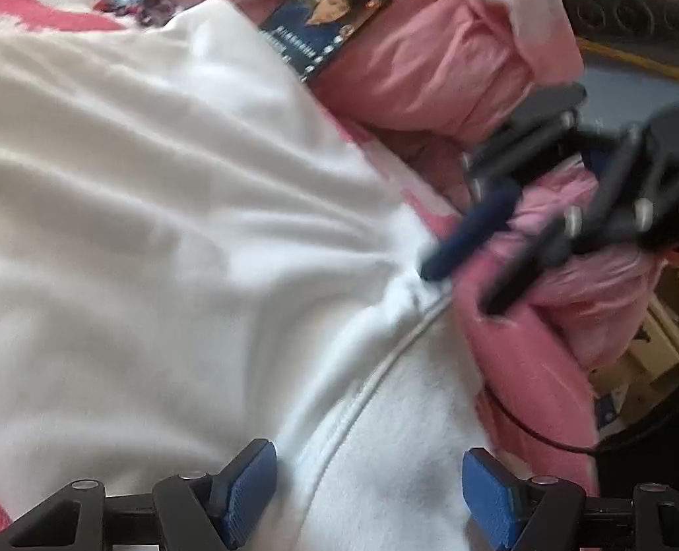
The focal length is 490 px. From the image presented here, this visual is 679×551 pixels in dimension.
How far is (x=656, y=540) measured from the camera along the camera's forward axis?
0.200ft

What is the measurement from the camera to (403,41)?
41.9 centimetres

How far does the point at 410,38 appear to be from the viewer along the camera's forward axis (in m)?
0.417

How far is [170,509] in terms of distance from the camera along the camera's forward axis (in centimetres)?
8.3

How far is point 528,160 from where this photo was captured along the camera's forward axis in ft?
0.627

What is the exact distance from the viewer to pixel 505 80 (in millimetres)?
422

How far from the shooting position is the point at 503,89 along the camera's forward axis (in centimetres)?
42.7

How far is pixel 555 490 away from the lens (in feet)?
0.299

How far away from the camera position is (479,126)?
0.468 m

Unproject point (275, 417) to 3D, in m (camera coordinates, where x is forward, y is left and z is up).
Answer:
(0.164, 0.022, -0.048)

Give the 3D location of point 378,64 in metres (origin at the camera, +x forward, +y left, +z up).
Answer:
(0.433, -0.033, 0.197)

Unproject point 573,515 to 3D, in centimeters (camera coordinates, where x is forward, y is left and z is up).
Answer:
(7.9, -4.5, -4.5)
